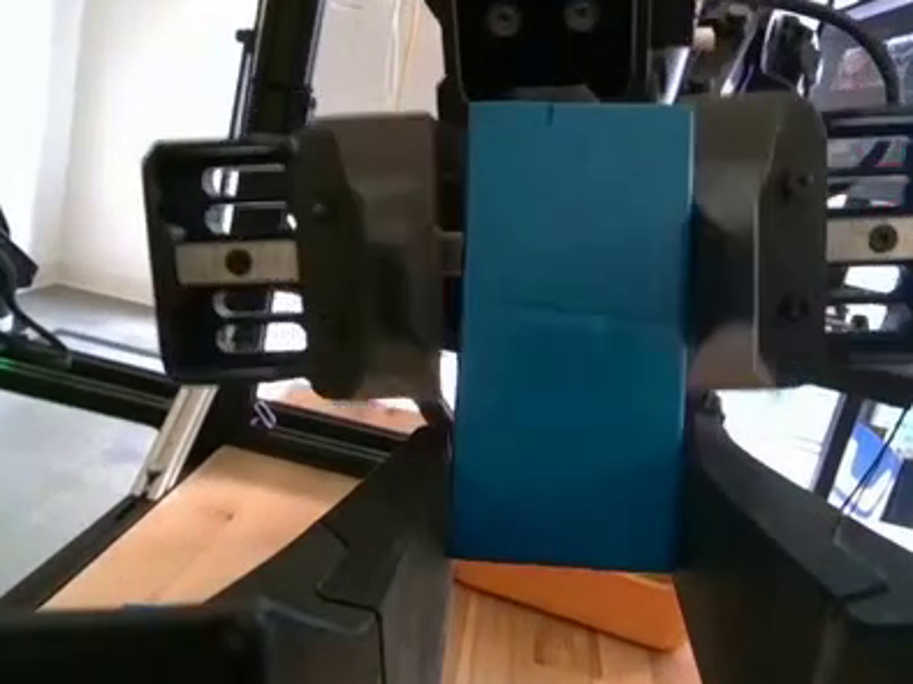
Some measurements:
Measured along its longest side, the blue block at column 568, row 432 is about 5.9 centimeters.
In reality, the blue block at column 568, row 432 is 2.8 centimeters wide.
